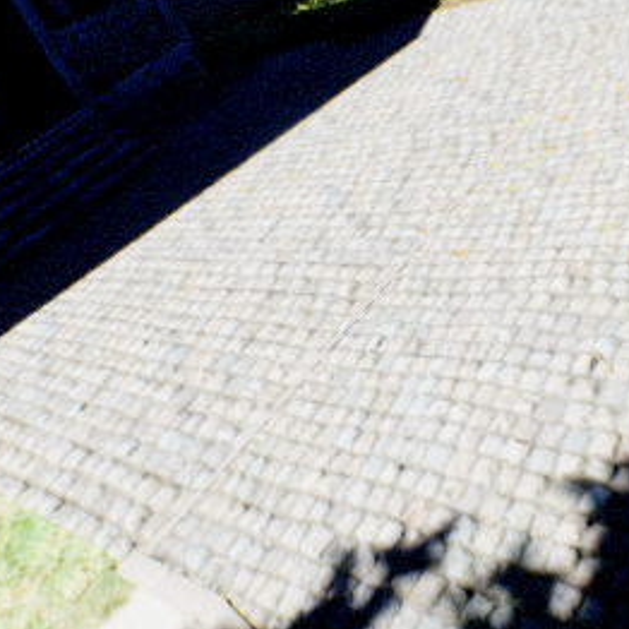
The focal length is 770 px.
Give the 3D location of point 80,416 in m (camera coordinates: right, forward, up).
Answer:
(-2.03, 6.83, -0.88)

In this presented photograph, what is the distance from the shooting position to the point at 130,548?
5.05 metres

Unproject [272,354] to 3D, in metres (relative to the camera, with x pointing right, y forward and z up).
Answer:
(-0.33, 6.21, -0.31)

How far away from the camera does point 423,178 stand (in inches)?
300

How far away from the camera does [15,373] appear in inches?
325

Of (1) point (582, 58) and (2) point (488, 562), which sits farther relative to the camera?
(1) point (582, 58)

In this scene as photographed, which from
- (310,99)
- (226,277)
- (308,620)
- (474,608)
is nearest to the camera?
(474,608)

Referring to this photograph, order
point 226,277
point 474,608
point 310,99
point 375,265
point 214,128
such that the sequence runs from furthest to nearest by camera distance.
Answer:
point 214,128 > point 310,99 > point 226,277 > point 375,265 > point 474,608

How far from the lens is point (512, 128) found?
7.63 meters

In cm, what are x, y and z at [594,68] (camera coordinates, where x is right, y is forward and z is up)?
(295, 790, 259)

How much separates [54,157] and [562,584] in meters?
11.5

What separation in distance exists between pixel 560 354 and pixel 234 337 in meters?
3.08

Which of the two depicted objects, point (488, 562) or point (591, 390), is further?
point (591, 390)

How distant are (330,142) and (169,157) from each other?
13.0 ft

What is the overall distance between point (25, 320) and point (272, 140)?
4133 millimetres

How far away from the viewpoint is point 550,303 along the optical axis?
16.3ft

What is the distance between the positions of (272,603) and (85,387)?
12.5 ft

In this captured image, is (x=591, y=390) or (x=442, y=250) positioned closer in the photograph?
(x=591, y=390)

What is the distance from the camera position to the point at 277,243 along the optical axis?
7936 mm

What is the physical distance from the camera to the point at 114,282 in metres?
9.16

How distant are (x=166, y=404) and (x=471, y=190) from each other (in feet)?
10.8

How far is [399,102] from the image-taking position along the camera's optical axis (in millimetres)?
9841

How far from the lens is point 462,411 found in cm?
454
